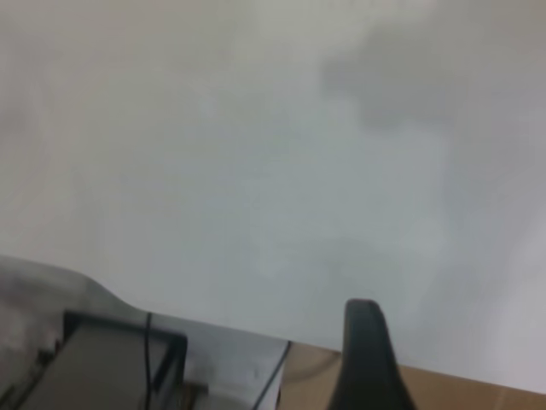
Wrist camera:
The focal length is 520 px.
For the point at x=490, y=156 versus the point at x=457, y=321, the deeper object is the point at x=457, y=321.
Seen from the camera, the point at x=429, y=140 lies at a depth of 316 millimetres.
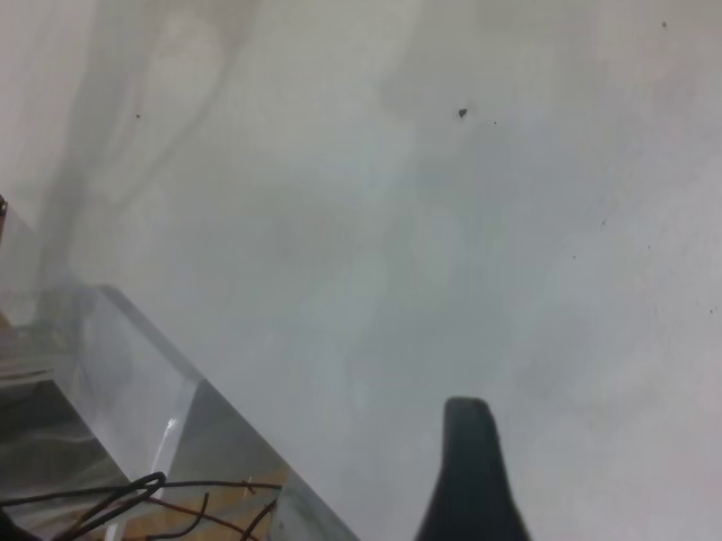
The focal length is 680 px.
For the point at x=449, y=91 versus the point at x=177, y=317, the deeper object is the point at x=177, y=317.
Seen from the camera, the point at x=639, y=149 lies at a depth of 282 millimetres.
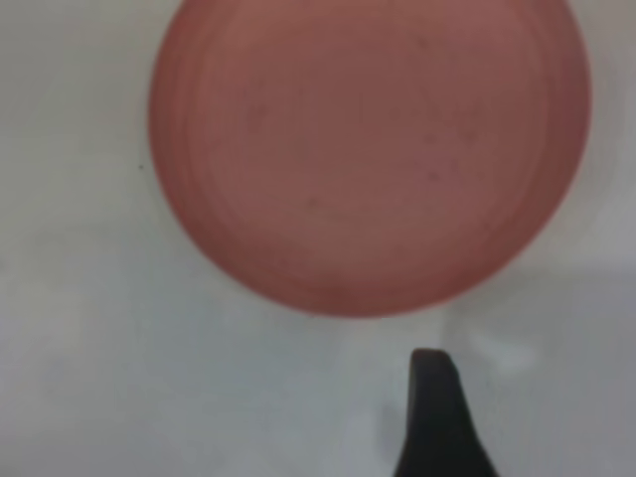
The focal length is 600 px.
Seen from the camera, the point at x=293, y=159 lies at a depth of 294 millimetres.
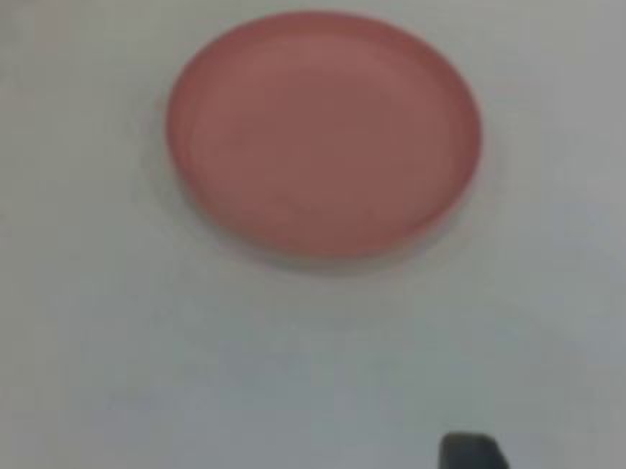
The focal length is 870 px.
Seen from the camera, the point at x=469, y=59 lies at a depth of 617 millimetres.
